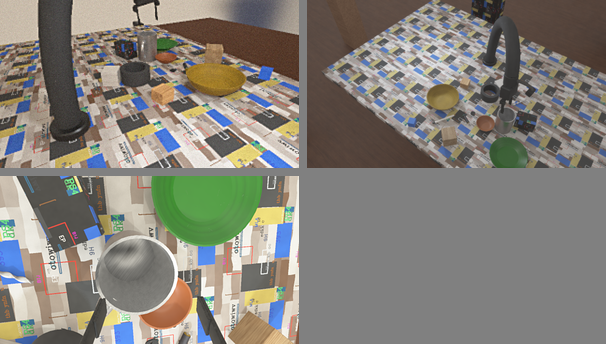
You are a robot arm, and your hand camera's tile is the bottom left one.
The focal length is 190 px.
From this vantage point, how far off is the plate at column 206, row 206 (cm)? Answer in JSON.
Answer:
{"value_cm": 30.1}
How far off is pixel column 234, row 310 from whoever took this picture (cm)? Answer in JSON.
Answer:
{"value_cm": 35.6}
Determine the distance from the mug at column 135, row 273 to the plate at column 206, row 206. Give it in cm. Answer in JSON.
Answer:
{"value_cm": 15.7}
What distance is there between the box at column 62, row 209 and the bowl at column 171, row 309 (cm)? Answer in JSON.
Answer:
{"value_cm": 22.7}
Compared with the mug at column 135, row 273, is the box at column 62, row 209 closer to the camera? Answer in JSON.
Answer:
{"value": true}
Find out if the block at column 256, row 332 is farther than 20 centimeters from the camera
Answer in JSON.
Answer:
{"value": true}
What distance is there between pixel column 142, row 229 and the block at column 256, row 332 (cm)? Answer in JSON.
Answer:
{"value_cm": 26.0}
